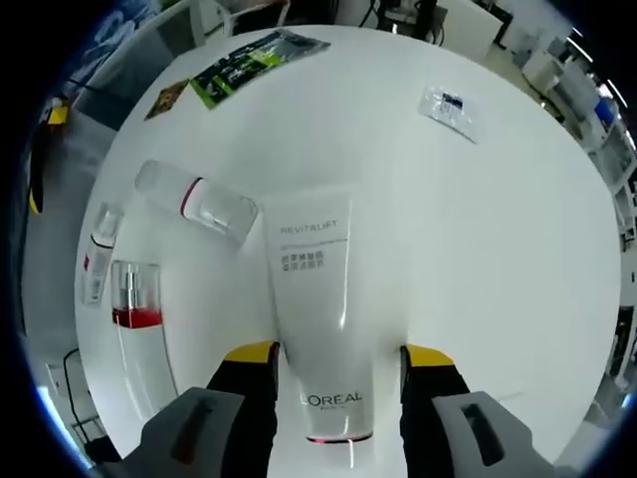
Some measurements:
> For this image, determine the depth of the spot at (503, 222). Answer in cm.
Looks like 12.8 cm.
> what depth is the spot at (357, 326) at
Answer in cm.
Depth: 12.0 cm.
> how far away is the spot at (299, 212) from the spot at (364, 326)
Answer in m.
Roughly 0.081 m in a straight line.
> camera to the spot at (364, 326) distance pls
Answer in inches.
It's about 4.7 in away.
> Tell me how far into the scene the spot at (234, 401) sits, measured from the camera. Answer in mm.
54 mm or so.
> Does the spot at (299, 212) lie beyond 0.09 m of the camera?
Yes.
